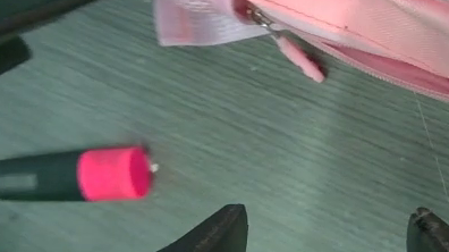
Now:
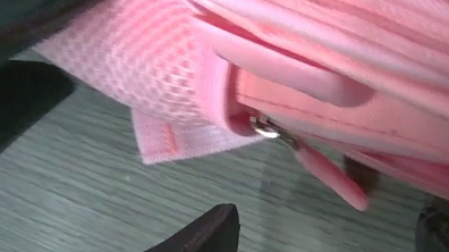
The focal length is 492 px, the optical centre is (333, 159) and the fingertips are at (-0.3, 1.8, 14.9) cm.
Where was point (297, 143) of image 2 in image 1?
[279, 33]
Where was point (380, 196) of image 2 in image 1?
[334, 77]
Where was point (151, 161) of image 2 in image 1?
[166, 44]
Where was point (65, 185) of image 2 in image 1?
[85, 64]
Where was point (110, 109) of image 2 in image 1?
[133, 6]
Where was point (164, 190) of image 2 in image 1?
[170, 72]
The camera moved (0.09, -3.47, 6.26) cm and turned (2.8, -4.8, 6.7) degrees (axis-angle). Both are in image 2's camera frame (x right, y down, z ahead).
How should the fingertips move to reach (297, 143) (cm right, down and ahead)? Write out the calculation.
In image 1: (279, 33)
Lens distortion: small
With the camera's turn undone = (279, 33) rotated by (-2.8, 4.8, -6.7) degrees = (308, 64)
Disparity in y = 64 - 143 = -79 px
Pixels from centre = 64 - 159 = -95 px
Depth = (focal length * move down - pixels from centre * move ahead) / disparity = (492 * (-3.47) - (-95) * 6.26) / (-79) = (-1707.24 - (-594.7)) / (-79) = -1112.54 / (-79) = 14.1 cm
Right of the camera = (x - centre x) * depth / focal length = (297 - 333) * 14.1 / 492 = -1.0 cm
Down from the camera = (y - centre y) * depth / focal length = (143 - 159) * 14.1 / 492 = -0.5 cm
From the fingertips = (right, down, depth) - fingertips = (-1.0, -0.5, 14.1) - (-0.3, 1.8, 14.9) = (-0.7, -2.3, -0.8) cm
Between the fingers? no
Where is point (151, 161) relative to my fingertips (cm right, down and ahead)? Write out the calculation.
In image 1: (166, 44)
Lens distortion: small
With the camera's turn undone = (166, 44) rotated by (-2.8, 4.8, -6.7) degrees = (202, 89)
Disparity in y = 89 - 161 = -72 px
Pixels from centre = 89 - 159 = -70 px
Depth = (focal length * move down - pixels from centre * move ahead) / disparity = (492 * (-3.47) - (-70) * 6.26) / (-72) = (-1707.24 - (-438.2)) / (-72) = -1269.04 / (-72) = 17.6 cm
Right of the camera = (x - centre x) * depth / focal length = (151 - 333) * 17.6 / 492 = -6.5 cm
Down from the camera = (y - centre y) * depth / focal length = (161 - 159) * 17.6 / 492 = 0.1 cm
From the fingertips = (right, down, depth) - fingertips = (-6.5, 0.1, 17.6) - (-0.3, 1.8, 14.9) = (-6.2, -1.7, 2.7) cm
Between the fingers? no
